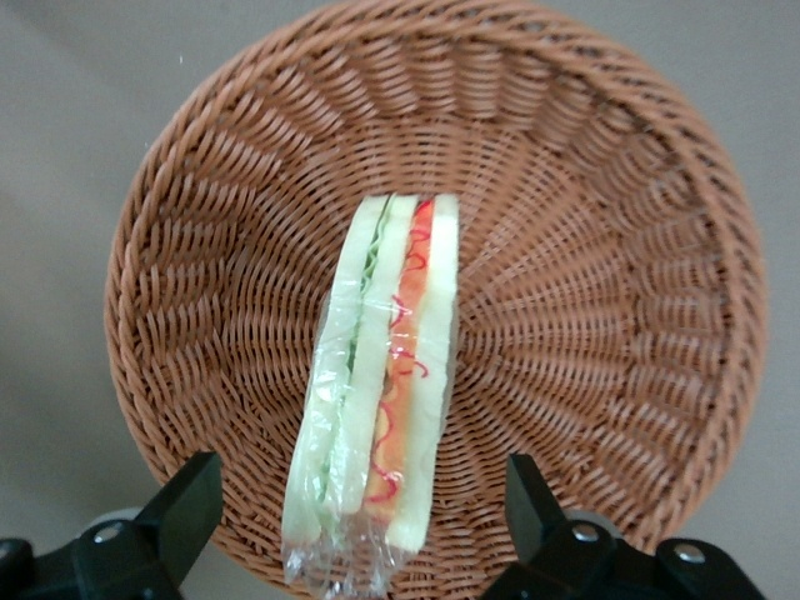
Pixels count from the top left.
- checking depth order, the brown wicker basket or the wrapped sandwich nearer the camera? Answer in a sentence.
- The wrapped sandwich sits closer.
